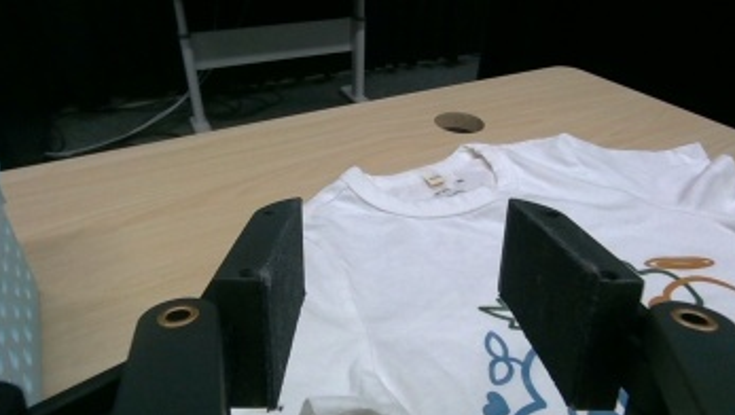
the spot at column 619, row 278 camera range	7.0 cm.
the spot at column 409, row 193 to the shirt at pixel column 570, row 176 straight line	13.4 cm.
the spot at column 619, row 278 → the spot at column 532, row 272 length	2.1 cm.
